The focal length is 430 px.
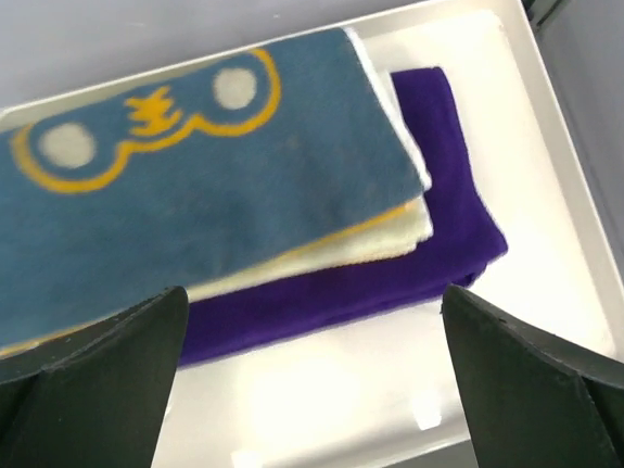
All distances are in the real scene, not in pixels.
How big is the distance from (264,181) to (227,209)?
0.025m

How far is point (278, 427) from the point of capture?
0.281 m

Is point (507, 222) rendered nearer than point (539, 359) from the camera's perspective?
No

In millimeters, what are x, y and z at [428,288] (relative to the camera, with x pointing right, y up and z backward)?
(72, -34, -262)

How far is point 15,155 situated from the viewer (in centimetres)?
23.5

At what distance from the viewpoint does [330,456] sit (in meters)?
0.277

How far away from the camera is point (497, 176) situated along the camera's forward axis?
294 mm

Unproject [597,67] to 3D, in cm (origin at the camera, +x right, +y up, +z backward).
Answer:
(23.3, 13.6, -33.7)

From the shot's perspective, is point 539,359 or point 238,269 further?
point 238,269

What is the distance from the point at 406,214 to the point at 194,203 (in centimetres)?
12.1

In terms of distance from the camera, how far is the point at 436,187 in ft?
0.859

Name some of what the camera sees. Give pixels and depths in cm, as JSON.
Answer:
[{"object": "white tray", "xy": [526, 92], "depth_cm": 30.2}]

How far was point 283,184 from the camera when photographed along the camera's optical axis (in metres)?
0.237

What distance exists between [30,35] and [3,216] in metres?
0.113

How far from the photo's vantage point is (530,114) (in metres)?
0.300

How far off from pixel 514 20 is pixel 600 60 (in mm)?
93

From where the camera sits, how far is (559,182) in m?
0.296

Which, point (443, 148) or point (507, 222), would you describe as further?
point (507, 222)
